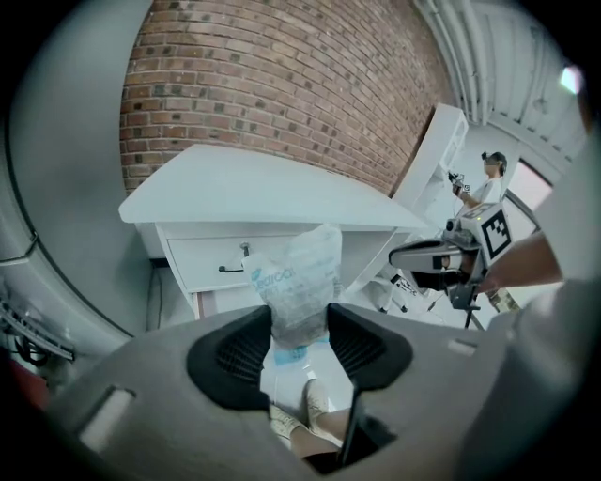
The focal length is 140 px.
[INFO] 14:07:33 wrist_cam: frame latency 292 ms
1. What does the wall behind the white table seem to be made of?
Reddish-brown brick
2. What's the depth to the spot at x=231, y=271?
Roughly 31.4 cm.
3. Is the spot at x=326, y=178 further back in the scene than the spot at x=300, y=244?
yes
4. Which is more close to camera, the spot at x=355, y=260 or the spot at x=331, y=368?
Closer: the spot at x=331, y=368
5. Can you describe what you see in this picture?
My gripper is holding a clear plastic packet in front of a white table with a drawer, with a brick wall behind it and another gripper and a person off to the right.
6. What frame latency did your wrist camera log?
292 ms
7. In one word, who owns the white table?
Unknown
